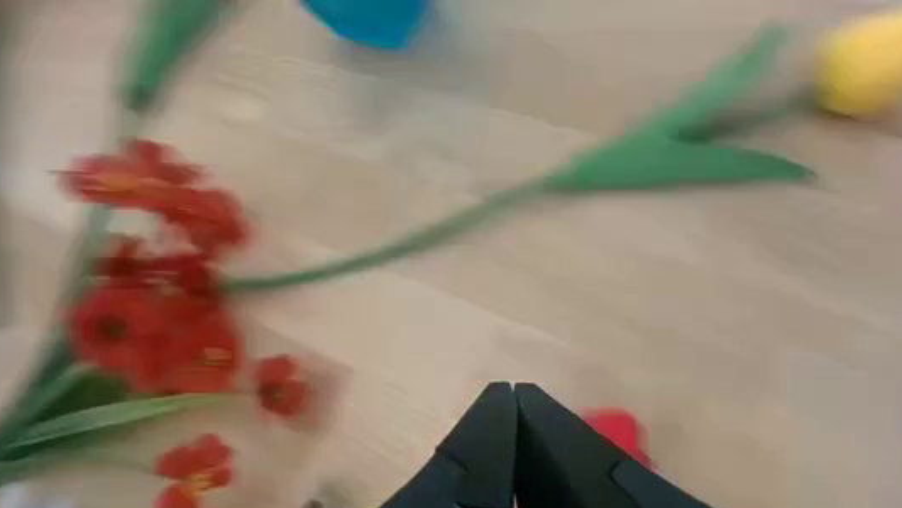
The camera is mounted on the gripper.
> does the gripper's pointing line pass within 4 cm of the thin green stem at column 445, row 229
Yes
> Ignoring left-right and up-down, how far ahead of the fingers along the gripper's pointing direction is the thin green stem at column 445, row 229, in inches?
5.9
